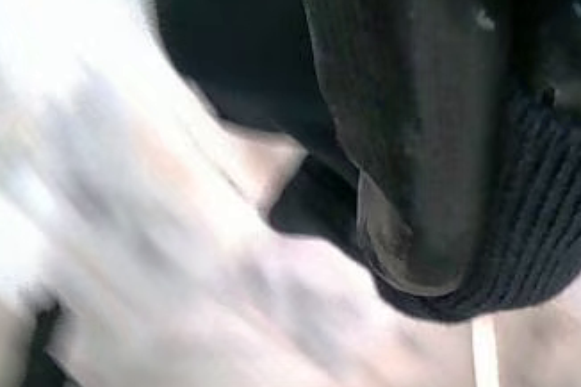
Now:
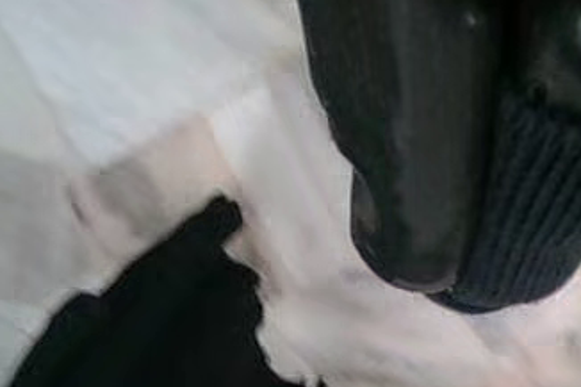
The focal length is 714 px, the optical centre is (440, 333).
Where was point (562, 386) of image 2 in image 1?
[414, 384]
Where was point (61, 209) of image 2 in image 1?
out of view
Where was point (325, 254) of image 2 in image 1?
[130, 343]
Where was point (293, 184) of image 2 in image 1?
[68, 284]
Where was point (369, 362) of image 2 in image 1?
out of view
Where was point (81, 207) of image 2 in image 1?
out of view
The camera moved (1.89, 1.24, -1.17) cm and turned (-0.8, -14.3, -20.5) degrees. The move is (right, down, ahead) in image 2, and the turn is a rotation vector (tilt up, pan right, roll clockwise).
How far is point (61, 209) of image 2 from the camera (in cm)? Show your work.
In image 1: out of view, so can't triangulate
Depth ≈ 109.5 cm
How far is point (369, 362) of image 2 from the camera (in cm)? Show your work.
In image 1: out of view, so can't triangulate
Depth ≈ 120.2 cm
